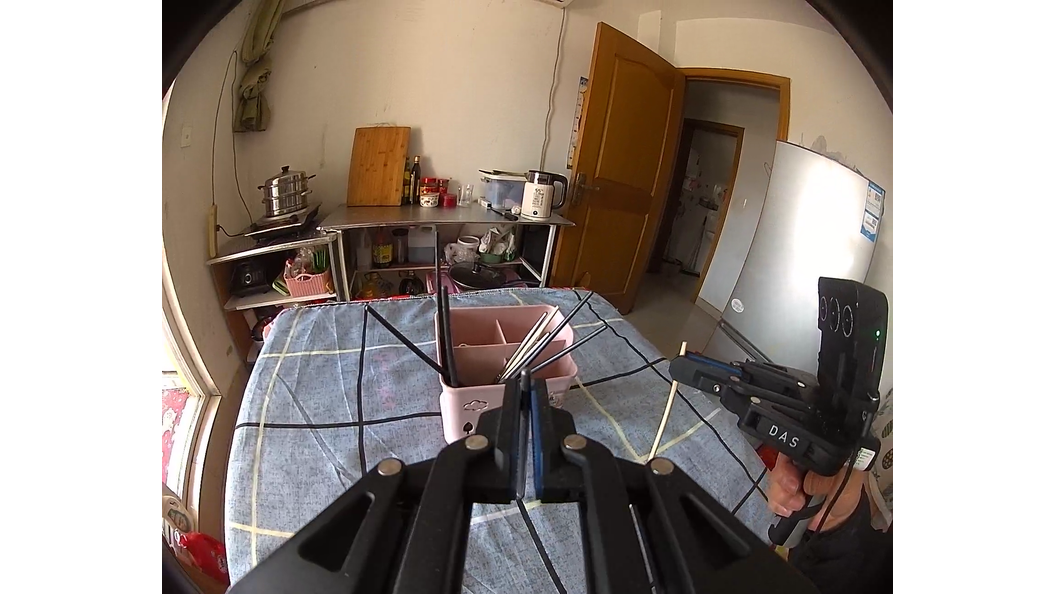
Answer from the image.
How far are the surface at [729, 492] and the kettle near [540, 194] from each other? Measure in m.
1.29 m
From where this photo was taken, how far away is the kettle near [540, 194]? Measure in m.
1.23 m
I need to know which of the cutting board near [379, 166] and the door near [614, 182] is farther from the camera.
the door
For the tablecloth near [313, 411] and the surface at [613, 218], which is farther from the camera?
the surface at [613, 218]
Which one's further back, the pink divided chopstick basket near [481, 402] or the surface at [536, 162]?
the surface at [536, 162]
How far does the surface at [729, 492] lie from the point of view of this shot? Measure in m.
0.26 m
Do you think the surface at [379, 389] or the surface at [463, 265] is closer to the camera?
the surface at [379, 389]
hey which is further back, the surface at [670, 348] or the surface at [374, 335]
the surface at [670, 348]
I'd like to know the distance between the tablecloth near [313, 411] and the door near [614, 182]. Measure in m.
1.68 m
